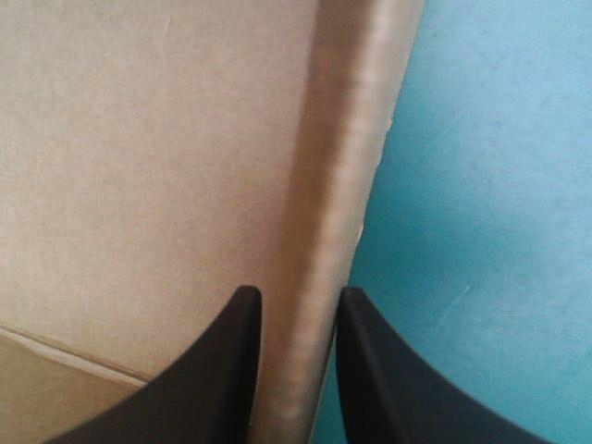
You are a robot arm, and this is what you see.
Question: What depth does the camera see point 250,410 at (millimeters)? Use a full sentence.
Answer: In camera coordinates, point 250,410 has a depth of 107 mm.

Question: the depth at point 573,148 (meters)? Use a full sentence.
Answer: Point 573,148 sits 0.134 m from the camera.

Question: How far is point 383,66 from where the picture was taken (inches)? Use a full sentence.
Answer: The distance from the camera to point 383,66 is 5.5 in.

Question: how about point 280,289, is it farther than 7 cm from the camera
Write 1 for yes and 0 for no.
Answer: 1

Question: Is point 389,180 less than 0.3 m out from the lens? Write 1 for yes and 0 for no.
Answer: 1

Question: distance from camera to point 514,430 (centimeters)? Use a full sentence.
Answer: The distance from the camera to point 514,430 is 6.3 cm.

